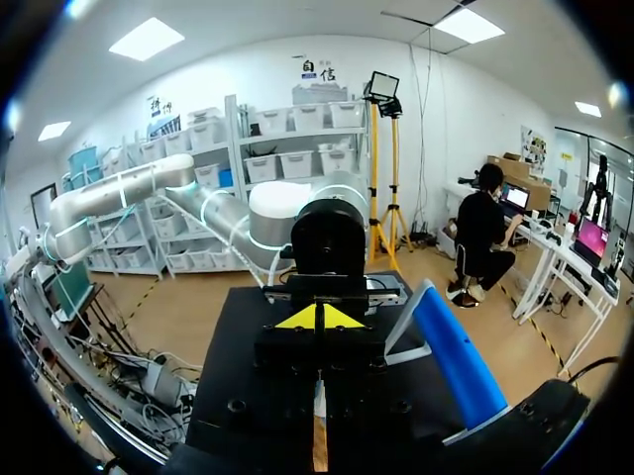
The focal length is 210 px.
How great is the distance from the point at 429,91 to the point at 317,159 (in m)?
1.756

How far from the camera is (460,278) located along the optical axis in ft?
5.318

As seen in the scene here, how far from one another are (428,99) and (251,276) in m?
2.964

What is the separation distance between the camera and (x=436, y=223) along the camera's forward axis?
8.629ft

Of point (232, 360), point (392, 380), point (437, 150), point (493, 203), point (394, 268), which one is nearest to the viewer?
point (392, 380)

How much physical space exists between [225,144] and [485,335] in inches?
105.14

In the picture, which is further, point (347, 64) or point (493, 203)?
point (347, 64)

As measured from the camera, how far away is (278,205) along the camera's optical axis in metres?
0.327

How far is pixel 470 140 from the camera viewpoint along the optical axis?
2178mm

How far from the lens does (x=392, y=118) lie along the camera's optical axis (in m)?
1.678

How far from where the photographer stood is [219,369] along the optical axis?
0.436 m

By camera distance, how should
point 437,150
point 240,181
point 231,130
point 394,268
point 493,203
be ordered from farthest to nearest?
point 437,150
point 394,268
point 240,181
point 231,130
point 493,203

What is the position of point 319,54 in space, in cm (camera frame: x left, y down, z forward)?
(1.9, -195.6, 169.9)

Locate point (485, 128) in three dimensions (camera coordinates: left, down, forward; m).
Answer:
(-2.444, -1.537, 2.087)

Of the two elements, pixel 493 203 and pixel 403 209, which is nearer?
pixel 493 203

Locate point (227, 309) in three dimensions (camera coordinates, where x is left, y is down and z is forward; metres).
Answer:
(0.340, 0.281, 0.666)

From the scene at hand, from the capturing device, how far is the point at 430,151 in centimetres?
224.2

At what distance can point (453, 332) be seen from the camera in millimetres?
238

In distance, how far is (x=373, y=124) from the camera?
59.99 inches

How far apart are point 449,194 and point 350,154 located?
1.423m

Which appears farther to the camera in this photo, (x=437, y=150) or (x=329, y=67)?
(x=437, y=150)

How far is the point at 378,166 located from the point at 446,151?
102.5 centimetres

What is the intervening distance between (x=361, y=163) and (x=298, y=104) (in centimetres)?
93.3
